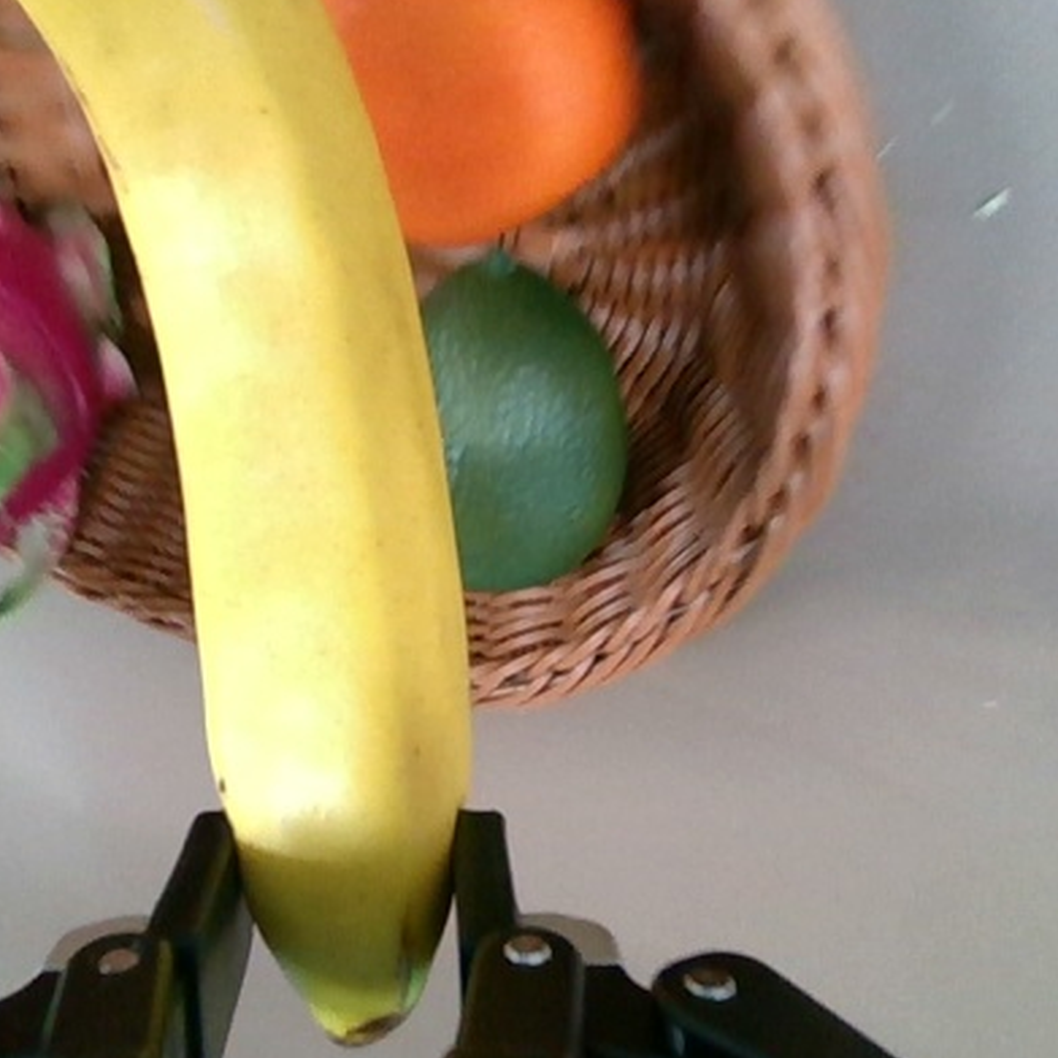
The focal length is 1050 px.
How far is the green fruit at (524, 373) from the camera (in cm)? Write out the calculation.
Actual span ~ 7.7 cm
Edges: (506, 259), (556, 577)
Span in pixels = sqrt((556 - 506)**2 + (577 - 259)**2) = 322 px
Depth = focal length * actual span / span in pixels = 1050 * 7.7 / 322 = 25.1 cm
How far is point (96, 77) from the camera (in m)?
0.118
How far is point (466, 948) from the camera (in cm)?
12.4
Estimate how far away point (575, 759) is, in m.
0.373
